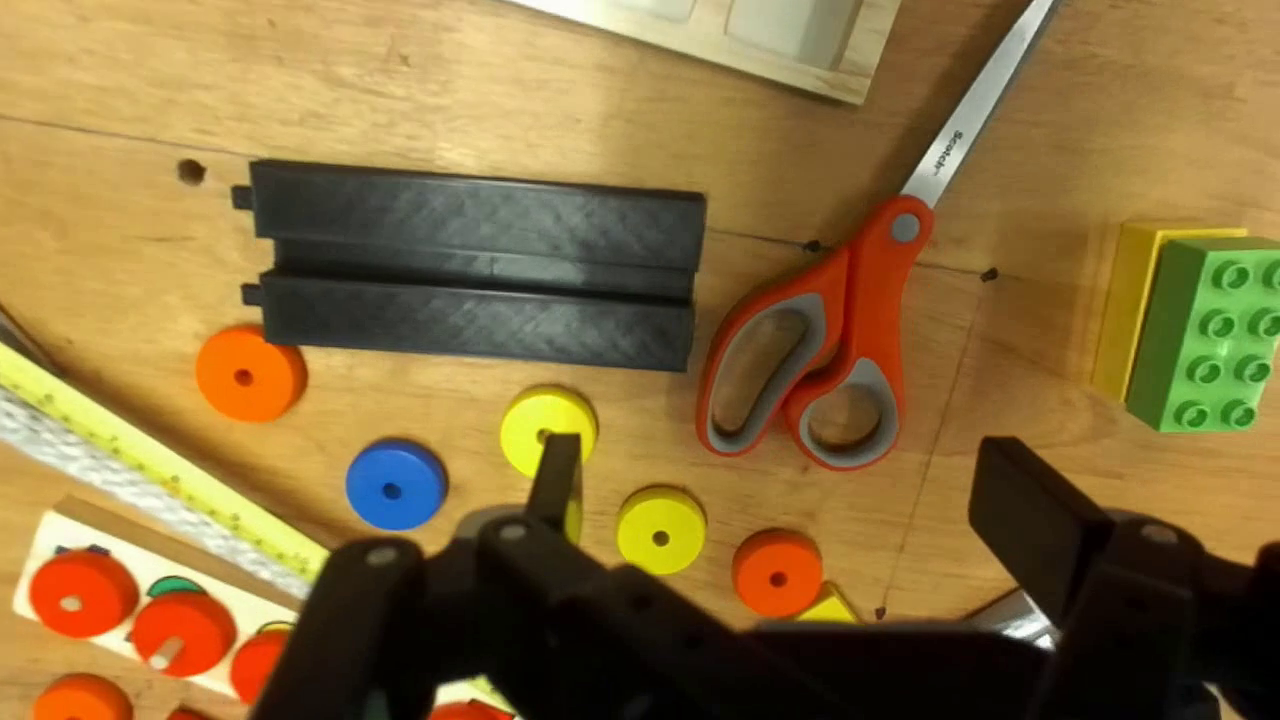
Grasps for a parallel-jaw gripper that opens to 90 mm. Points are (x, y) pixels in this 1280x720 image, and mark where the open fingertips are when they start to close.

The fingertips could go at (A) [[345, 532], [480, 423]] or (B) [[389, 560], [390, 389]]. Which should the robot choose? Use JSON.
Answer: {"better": "B", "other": "blocked"}

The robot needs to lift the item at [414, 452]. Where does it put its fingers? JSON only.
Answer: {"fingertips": [[332, 442], [465, 513]]}

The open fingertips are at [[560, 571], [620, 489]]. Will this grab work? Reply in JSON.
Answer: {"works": false, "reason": "slips"}

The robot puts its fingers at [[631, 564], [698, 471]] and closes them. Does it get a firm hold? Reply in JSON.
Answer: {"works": true}

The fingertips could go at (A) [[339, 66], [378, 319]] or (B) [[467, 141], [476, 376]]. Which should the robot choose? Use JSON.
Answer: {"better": "B", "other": "finger_hits_object"}

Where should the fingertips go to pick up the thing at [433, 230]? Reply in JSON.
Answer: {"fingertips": [[446, 141], [448, 374]]}

